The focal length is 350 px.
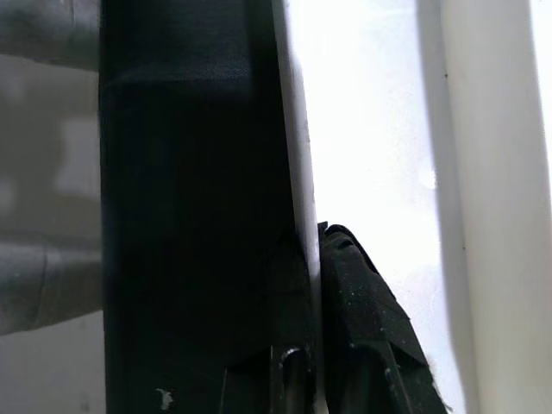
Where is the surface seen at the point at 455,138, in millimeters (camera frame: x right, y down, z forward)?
(83, -29, 162)

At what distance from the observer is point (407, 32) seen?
0.162 metres

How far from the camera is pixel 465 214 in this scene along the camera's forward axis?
158 millimetres

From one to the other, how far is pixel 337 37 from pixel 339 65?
0.043 feet

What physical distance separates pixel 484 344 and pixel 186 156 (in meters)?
0.154

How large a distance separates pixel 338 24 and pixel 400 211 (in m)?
0.091

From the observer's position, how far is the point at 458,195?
0.159m

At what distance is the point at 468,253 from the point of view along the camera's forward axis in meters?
0.156

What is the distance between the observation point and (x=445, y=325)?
0.156 meters

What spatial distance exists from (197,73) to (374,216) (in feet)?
0.334

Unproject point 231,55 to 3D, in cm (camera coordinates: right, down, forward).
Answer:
(-2.0, -6.4, 15.4)

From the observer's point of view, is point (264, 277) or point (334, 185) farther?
point (334, 185)

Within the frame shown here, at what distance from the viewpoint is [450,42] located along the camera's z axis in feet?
0.532

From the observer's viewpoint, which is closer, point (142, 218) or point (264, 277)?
point (264, 277)

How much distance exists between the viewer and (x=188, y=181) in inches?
5.70

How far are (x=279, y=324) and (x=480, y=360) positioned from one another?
140 mm

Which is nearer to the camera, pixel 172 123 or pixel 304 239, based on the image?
pixel 304 239

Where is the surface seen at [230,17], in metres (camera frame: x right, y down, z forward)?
(-0.021, -0.082, 0.155)

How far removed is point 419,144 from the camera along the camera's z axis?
159 millimetres

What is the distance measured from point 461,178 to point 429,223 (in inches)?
1.02

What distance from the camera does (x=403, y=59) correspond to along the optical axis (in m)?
0.161
